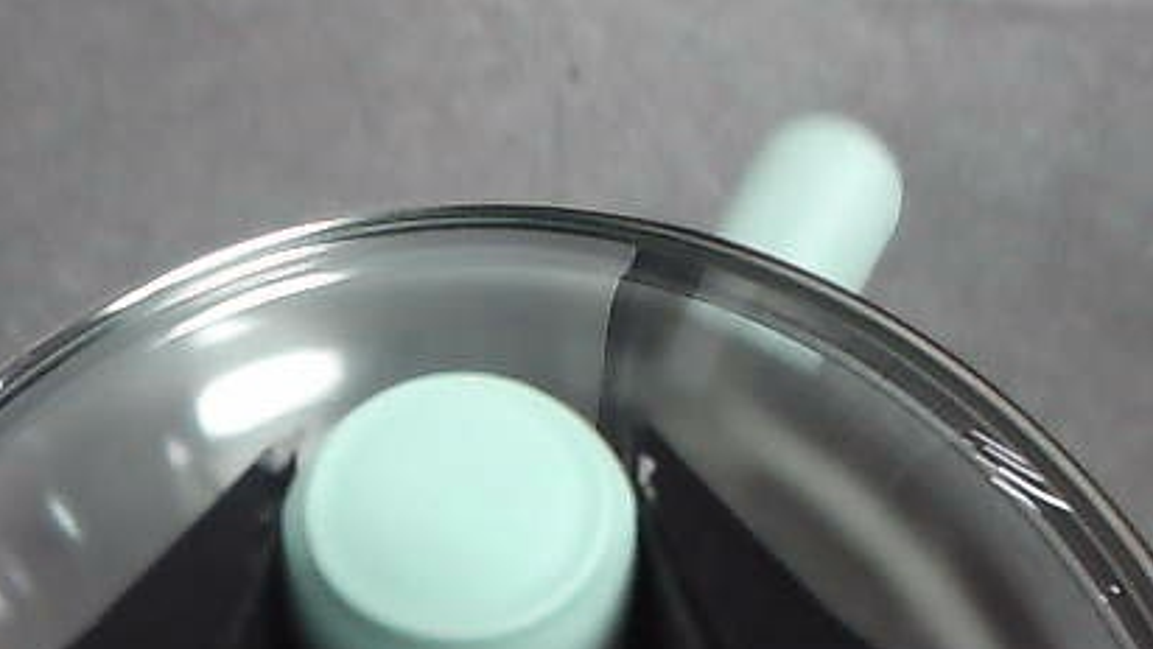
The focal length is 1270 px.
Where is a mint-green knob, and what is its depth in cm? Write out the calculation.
Pixel: (460, 538)
Opposite edges: (286, 556), (633, 556)
Size in pixels = 633 − 286 = 347 px
Real size ≈ 2.7 cm
Depth = focal length × real size ÷ size in pixels = 1270 × 2.7 ÷ 347 = 9.9 cm
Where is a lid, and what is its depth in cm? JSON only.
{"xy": [896, 482], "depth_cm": 16.2}
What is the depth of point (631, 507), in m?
0.102
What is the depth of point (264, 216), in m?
0.415
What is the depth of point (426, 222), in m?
0.192
